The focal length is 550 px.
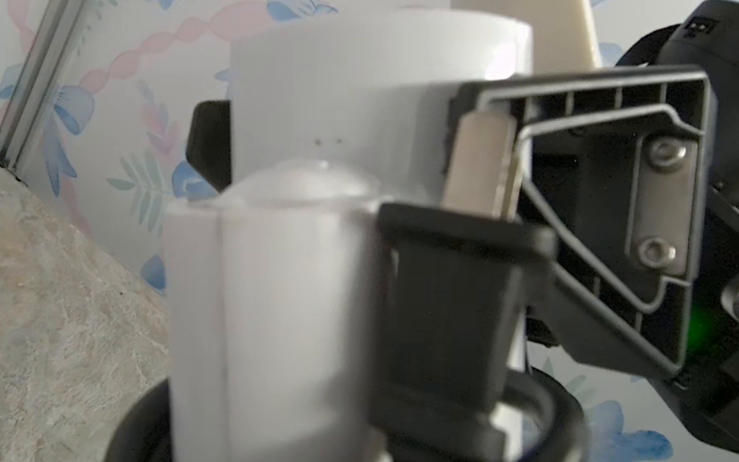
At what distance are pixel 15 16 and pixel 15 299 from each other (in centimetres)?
31.1

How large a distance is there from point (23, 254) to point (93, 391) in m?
0.177

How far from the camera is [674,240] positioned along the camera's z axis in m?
0.133

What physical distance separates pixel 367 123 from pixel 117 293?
0.599 metres

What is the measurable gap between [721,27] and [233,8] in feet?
1.695

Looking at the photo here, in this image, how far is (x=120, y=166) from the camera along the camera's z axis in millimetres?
683

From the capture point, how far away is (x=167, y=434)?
0.081m

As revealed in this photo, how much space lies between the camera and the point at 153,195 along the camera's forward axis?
0.689 m

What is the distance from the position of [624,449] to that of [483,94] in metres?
0.725

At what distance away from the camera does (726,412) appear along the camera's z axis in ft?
0.803

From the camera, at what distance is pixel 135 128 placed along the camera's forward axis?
663 millimetres

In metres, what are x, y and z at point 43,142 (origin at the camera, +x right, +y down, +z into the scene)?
(-0.449, -0.113, 0.686)

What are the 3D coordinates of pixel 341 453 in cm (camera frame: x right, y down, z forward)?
(-0.4, 2.7, 7.5)

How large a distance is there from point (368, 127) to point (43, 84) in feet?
2.357

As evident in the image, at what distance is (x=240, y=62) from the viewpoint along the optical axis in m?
0.097

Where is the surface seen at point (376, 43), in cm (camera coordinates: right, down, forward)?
(0.1, -2.9, 8.9)

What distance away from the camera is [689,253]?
13.1 centimetres

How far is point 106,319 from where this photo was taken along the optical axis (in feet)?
1.868
